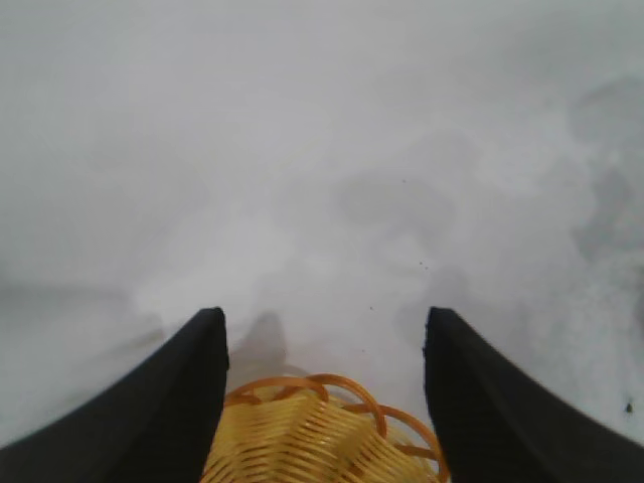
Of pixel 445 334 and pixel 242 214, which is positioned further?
pixel 242 214

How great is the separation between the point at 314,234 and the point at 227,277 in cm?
5.0

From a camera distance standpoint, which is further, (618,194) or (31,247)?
(618,194)

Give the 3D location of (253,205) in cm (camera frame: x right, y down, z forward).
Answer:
(-3.8, -1.1, 26.3)

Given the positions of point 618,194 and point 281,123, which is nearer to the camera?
point 281,123

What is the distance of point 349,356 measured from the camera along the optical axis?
25.6 cm

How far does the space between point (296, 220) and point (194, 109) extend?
0.077 metres

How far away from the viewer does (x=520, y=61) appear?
34.9 centimetres

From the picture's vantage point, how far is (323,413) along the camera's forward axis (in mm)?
201

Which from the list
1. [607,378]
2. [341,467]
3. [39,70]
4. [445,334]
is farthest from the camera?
[607,378]

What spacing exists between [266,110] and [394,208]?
3.47 inches

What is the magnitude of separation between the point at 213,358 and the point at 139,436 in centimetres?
3.3

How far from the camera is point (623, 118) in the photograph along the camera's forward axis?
36.5cm

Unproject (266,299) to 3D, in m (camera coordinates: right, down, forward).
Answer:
(-0.030, 0.035, 0.252)

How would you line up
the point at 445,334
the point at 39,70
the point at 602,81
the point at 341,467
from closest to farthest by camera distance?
the point at 445,334
the point at 341,467
the point at 39,70
the point at 602,81

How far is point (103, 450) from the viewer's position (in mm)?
65

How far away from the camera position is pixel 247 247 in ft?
0.840

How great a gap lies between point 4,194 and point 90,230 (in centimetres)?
3.8

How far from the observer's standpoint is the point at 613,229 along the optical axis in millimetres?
332

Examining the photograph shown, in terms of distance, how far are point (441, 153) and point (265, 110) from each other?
106 millimetres

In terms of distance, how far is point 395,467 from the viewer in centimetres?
21.4

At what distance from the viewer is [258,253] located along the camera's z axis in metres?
0.257

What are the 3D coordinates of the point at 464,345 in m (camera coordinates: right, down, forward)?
(0.027, 0.023, 0.103)
